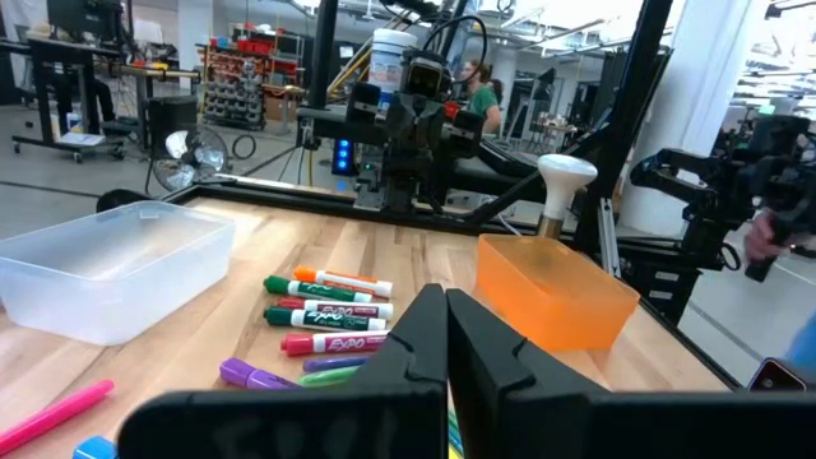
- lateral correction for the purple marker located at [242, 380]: left
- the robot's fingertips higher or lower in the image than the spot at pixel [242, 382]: higher
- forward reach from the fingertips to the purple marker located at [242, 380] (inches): 7.5
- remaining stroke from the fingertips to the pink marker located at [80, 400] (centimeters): 14.4
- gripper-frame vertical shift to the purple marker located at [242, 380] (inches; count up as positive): -7.1
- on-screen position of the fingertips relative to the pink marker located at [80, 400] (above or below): above
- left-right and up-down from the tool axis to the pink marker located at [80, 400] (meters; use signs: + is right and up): [-0.254, -0.162]
